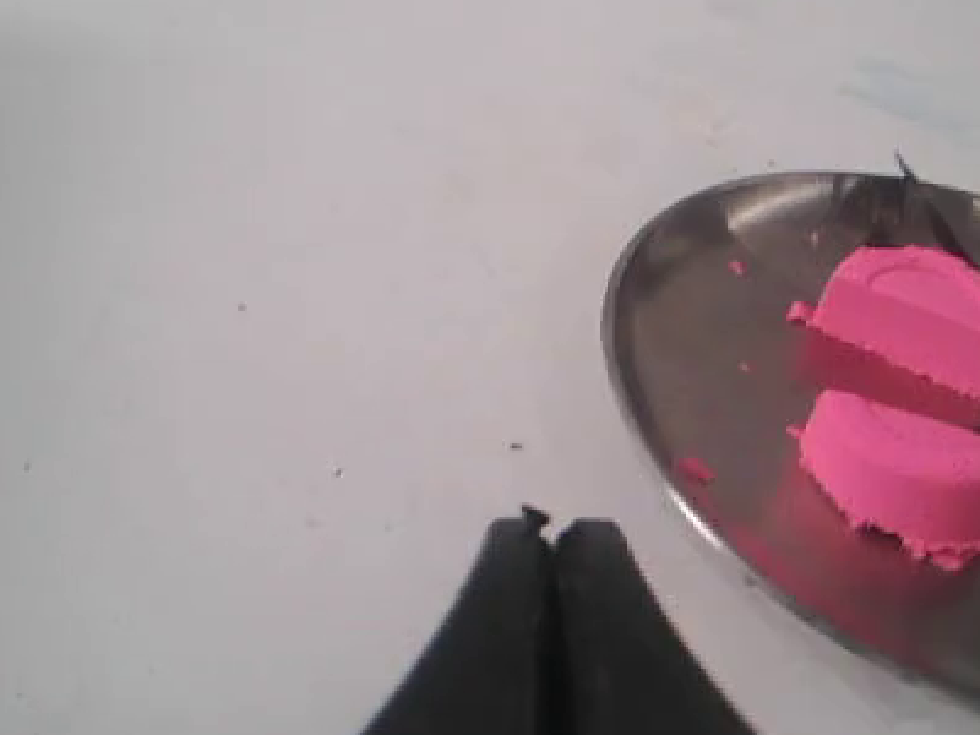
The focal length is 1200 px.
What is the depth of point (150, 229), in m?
0.42
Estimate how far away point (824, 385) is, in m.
0.41
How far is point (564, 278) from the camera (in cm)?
43.7
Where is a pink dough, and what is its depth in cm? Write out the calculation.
Location: (942, 486)
Endpoints: (894, 536), (928, 420)
Size in pixels = √((928 - 894)² + (536 - 420)²) = 121 px
Actual size ≈ 3.6 cm
Depth = focal length · actual size / size in pixels = 1200 · 3.6 / 121 = 35.7 cm
